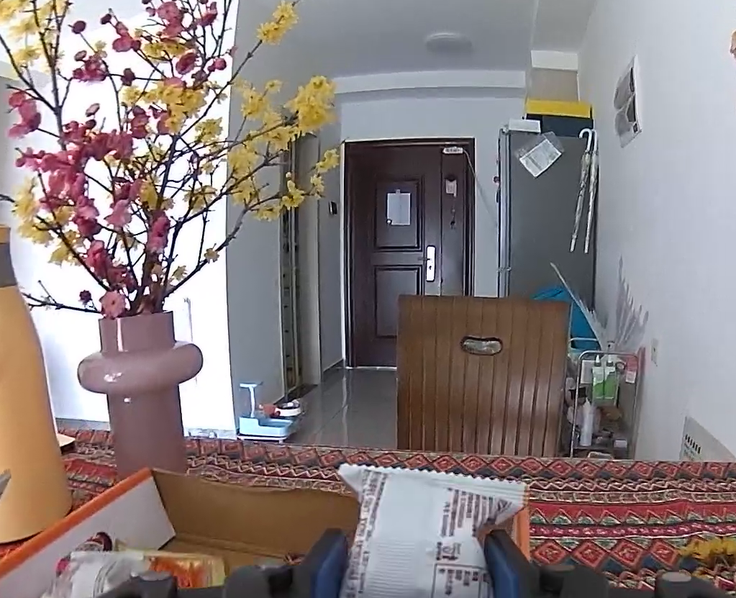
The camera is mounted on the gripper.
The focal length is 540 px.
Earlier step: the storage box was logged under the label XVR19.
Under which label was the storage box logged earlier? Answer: The storage box was logged under the label XVR19.
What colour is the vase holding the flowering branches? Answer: The vase is a dusty mauve-pink.
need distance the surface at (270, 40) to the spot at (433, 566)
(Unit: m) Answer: Around 0.61 m.
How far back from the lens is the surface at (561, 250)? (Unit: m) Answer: Estimated at 2.95 m.
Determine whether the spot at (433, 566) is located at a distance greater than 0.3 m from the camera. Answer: No.
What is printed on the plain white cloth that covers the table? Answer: The tablecloth isn't plain white; it has a colourful, mostly red geometric pattern.
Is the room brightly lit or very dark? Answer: Brightly lit
